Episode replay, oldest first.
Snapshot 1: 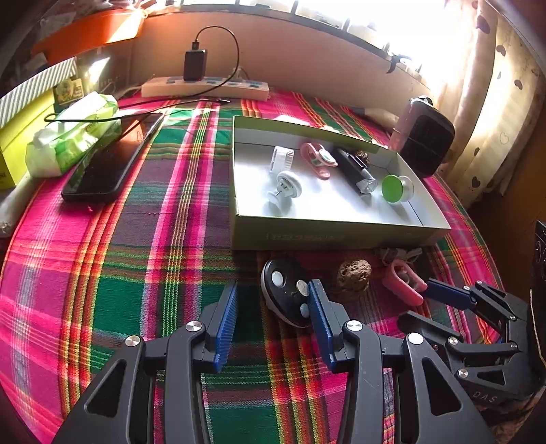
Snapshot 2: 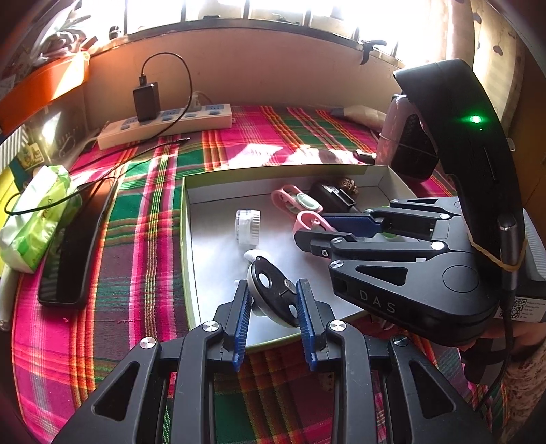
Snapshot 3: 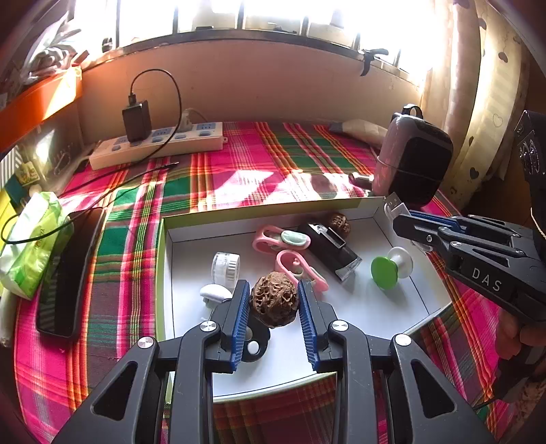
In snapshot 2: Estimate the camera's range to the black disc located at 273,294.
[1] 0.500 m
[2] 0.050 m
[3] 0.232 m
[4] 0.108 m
4
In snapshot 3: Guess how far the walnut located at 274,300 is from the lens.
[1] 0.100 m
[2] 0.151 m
1
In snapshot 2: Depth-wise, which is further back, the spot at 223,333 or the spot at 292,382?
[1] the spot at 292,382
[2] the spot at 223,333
1
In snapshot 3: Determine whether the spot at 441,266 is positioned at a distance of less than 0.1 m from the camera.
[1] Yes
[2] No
2
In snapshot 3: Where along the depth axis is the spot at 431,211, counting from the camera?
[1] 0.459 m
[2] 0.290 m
2
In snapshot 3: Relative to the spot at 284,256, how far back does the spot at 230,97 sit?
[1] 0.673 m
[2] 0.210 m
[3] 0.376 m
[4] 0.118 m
2
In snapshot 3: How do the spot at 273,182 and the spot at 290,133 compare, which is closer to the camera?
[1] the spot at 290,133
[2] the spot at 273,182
2
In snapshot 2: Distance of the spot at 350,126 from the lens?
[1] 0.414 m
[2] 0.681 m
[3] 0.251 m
1
